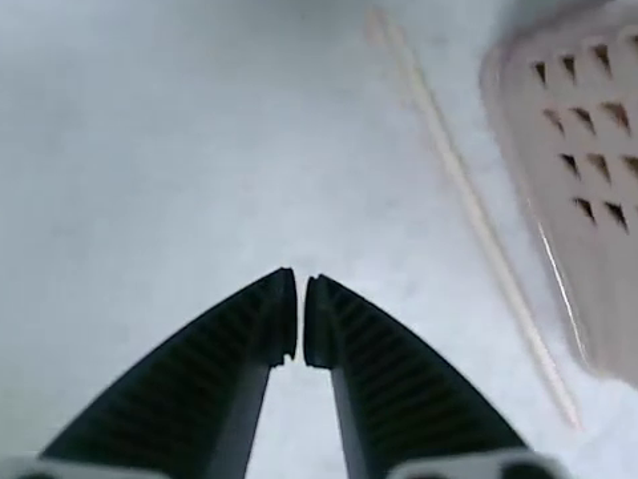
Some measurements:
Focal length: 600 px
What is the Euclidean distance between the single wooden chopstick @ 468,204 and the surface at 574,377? 8.6 cm
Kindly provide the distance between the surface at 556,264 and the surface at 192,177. 14.2 cm
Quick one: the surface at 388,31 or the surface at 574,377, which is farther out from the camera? The surface at 574,377
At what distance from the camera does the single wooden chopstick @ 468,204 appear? 22.4 cm
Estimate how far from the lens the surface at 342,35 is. 20.7 cm
